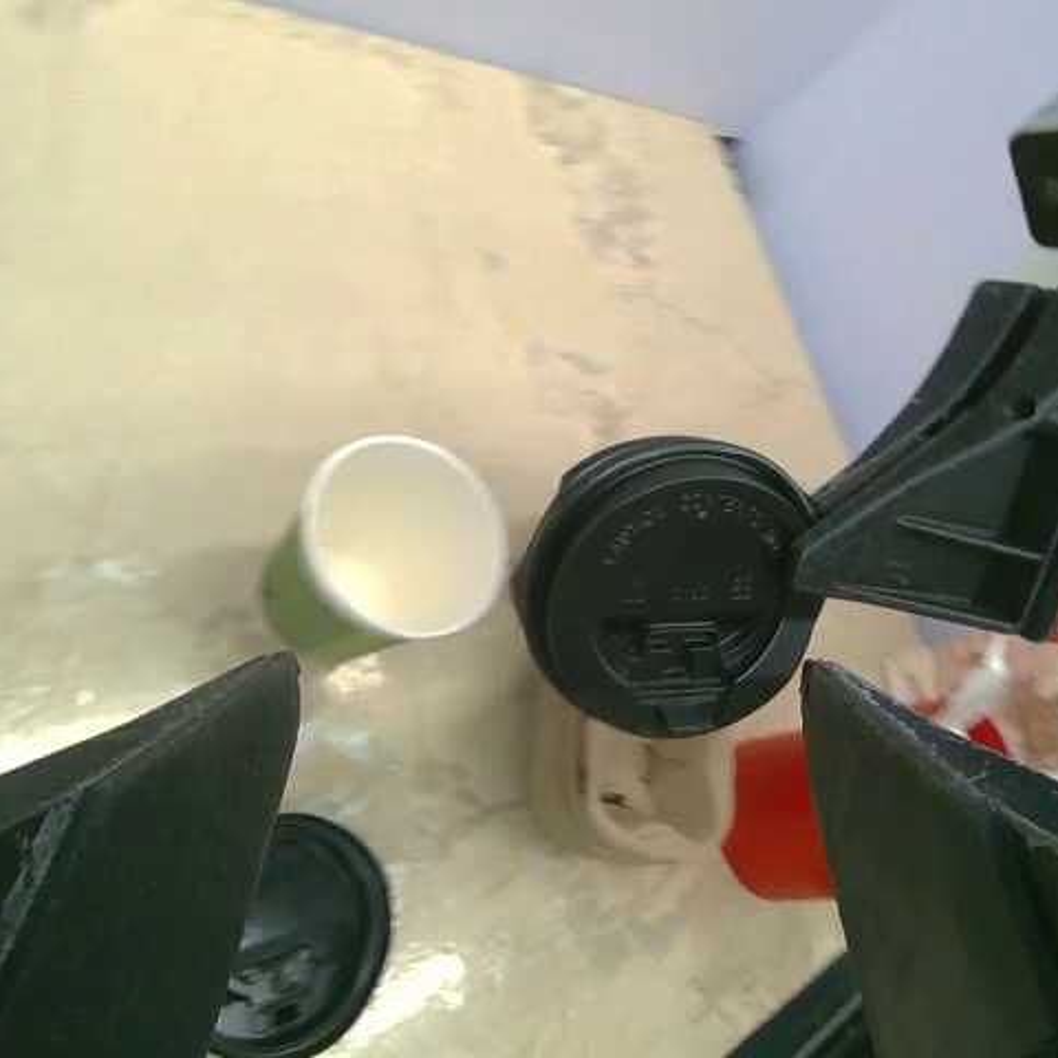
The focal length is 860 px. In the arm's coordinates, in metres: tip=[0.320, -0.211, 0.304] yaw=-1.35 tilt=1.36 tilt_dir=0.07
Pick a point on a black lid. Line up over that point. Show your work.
Black lid: at (651, 594)
Spot straight below the gripper: (164, 849)
Offset right in the image ≈ 0.059 m
Offset up in the image ≈ 0.045 m
Image right, in the arm's axes = (cos(yaw), sin(yaw)) = (cos(-1.35), sin(-1.35)) = (0.219, -0.976)
Image up, in the arm's axes = (-sin(yaw), cos(yaw)) = (0.976, 0.219)
Move = offset right × image right + offset up × image up = 0.059 × (0.219, -0.976) + 0.045 × (0.976, 0.219) = (0.057, -0.048) m
New position = tip + move = (0.320, -0.211) + (0.057, -0.048) = (0.377, -0.259) m
Distance to move = √(0.057² + (-0.048)²) = 0.075 m
Already lined up (within 0.02 m)? 0.075 ≥ 0.02, so no
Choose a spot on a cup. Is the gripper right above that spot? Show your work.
Cup: at (391, 556)
Spot straight below the gripper: (164, 849)
Offset right in the image ≈ 0.053 m
Offset up in the image ≈ 0.119 m
Image right, in the arm's axes = (cos(yaw), sin(yaw)) = (cos(-1.35), sin(-1.35)) = (0.219, -0.976)
Image up, in the arm's axes = (-sin(yaw), cos(yaw)) = (0.976, 0.219)
Move = offset right × image right + offset up × image up = 0.053 × (0.219, -0.976) + 0.119 × (0.976, 0.219) = (0.128, -0.026) m
New position = tip + move = (0.320, -0.211) + (0.128, -0.026) = (0.448, -0.237) m
Distance to move = √(0.128² + (-0.026)²) = 0.131 m
Lined up (within 0.02 m)? 0.131 ≥ 0.02, so no
